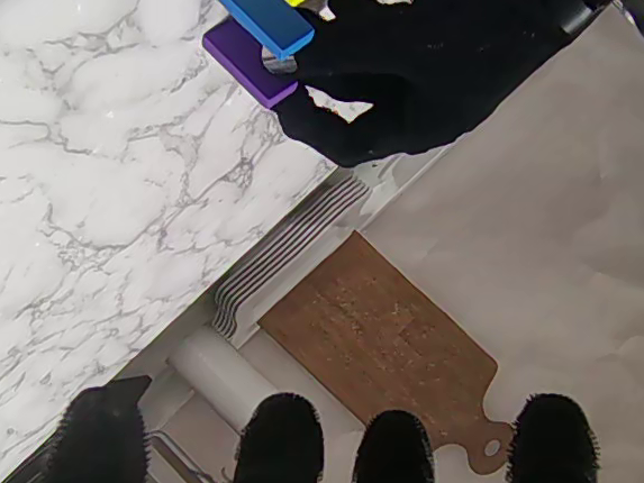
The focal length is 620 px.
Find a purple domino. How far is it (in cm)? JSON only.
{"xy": [246, 61], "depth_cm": 27.4}
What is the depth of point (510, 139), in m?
0.796
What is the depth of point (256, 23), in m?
0.251
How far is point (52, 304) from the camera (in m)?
0.365
